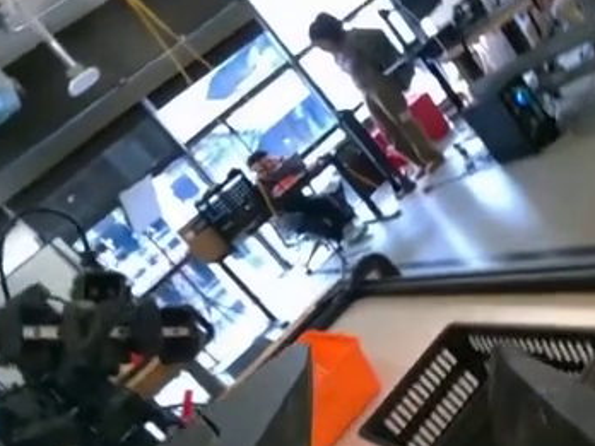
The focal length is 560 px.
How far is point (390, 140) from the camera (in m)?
3.561
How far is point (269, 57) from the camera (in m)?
3.457
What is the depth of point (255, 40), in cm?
343.2
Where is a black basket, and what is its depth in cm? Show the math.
Location: (233, 207)
Endpoints: (211, 226), (257, 189)
Size in pixels = √((257 - 211)² + (226 - 189)²) = 59 px
Physical size ≈ 33.8 cm
Depth = focal length · physical size / size in pixels = 560 · 33.8 / 59 = 320.8 cm
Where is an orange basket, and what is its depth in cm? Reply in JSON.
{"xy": [342, 373], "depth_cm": 53.0}
